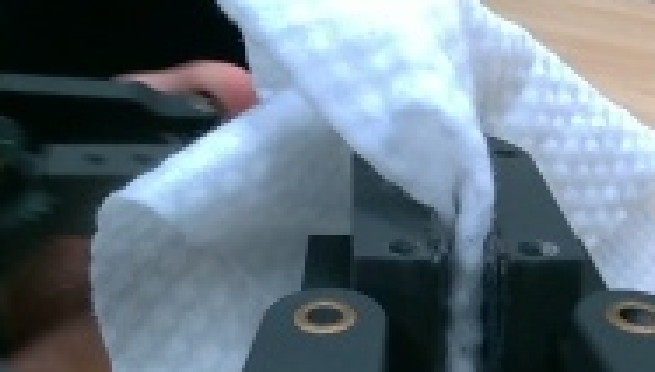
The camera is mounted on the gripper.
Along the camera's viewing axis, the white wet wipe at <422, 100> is 8.6 centimetres out.
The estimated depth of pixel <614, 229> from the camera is 12.7 centimetres.
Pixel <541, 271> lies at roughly 7.4 centimetres from the camera.
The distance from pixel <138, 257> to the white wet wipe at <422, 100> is 4.7 centimetres.
